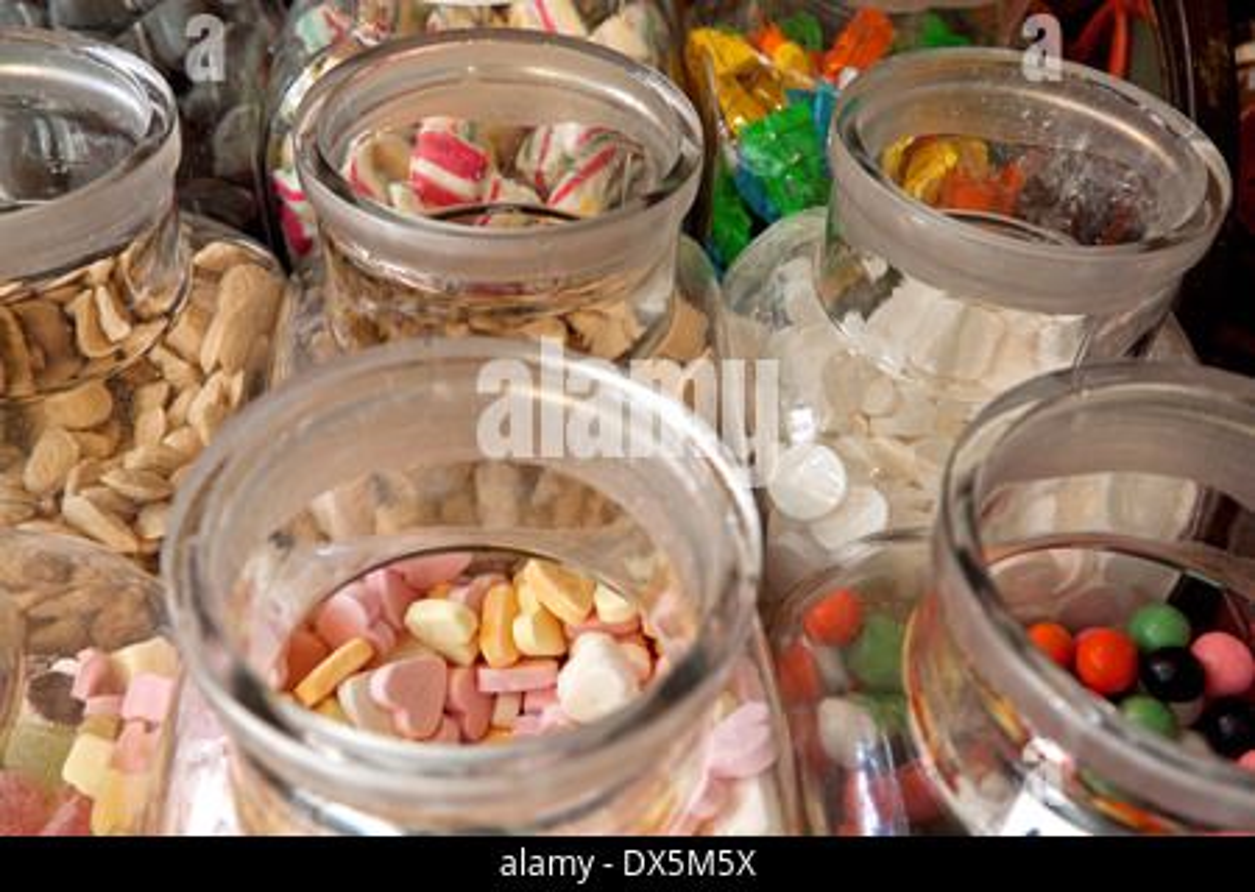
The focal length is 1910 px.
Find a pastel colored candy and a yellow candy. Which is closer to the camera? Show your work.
Pastel colored candy: at (450, 163), depth ≈ 46.4 cm
Yellow candy: at (497, 625), depth ≈ 40.7 cm
Compare the depths: 40.7 < 46.4
Closer: yellow candy
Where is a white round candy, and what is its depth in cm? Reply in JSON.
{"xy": [807, 480], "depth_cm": 44.1}
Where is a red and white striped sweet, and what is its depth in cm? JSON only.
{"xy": [595, 177], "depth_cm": 46.7}
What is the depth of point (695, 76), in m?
0.549
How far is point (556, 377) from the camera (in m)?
0.372
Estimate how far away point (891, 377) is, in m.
0.445
